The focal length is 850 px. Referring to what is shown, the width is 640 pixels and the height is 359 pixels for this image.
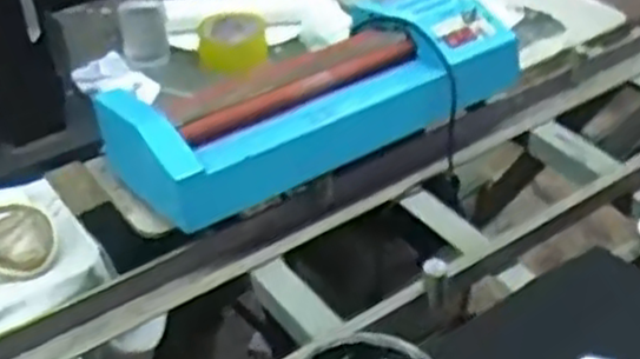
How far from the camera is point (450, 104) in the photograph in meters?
1.047

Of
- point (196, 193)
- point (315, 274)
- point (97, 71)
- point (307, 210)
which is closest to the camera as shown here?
point (196, 193)

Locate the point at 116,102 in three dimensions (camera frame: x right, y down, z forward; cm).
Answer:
(-22.6, -8.5, 94.2)

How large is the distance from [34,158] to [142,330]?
0.267 metres

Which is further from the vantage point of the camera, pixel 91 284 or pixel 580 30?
pixel 580 30

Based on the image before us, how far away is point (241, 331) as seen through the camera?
1.829 meters

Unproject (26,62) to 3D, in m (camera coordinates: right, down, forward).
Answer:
(-0.369, -0.147, 1.068)

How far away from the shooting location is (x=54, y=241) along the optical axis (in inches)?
37.18

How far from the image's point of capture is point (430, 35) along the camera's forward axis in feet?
3.460

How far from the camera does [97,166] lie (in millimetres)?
1053

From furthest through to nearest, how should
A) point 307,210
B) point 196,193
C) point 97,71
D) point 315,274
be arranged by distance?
1. point 315,274
2. point 97,71
3. point 307,210
4. point 196,193

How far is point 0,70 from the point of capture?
3.517 feet

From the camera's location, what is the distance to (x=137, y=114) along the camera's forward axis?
91.2 cm

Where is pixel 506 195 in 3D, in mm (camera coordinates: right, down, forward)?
(380, 34, 1742)

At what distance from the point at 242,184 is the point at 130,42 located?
0.419 m

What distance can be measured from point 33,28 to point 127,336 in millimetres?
365

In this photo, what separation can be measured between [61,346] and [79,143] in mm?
287

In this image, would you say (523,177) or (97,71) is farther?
(523,177)

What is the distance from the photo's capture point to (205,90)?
120.9cm

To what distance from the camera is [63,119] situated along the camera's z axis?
3.617 ft

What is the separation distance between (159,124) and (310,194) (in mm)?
195

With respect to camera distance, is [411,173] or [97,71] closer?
[411,173]

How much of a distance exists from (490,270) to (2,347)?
1.743ft
